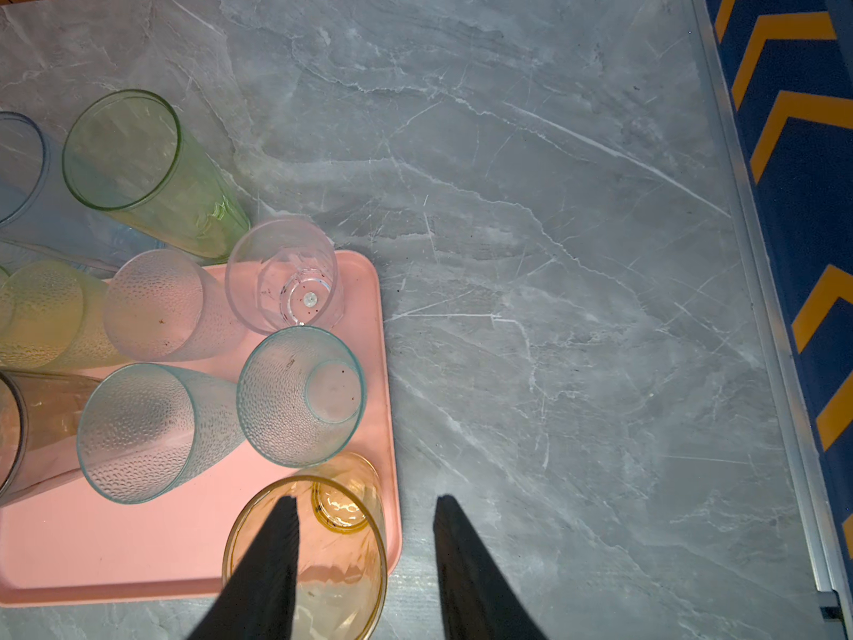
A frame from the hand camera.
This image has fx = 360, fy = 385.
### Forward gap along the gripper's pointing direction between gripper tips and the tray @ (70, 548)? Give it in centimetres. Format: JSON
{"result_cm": 13.8}

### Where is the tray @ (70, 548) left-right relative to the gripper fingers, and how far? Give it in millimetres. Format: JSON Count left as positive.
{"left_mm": 279}

